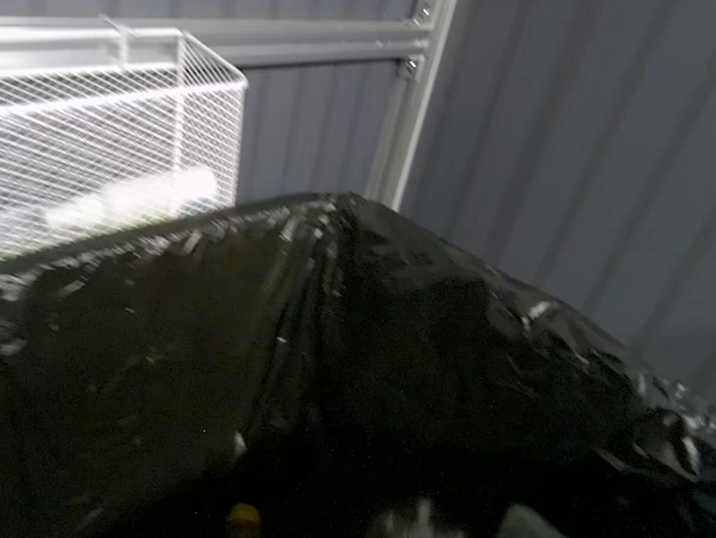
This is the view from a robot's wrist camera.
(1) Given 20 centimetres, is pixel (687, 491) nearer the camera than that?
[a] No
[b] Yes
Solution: [a] No
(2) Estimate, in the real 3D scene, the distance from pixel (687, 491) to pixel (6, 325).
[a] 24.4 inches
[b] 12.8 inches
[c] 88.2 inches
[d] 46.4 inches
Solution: [b] 12.8 inches
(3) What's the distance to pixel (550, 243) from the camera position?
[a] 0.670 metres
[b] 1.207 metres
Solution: [a] 0.670 metres
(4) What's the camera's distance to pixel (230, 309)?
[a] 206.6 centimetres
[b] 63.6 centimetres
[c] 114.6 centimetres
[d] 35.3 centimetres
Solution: [d] 35.3 centimetres
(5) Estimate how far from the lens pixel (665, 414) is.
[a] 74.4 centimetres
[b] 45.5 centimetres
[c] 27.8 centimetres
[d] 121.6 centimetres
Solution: [c] 27.8 centimetres
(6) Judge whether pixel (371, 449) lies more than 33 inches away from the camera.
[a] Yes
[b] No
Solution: [b] No
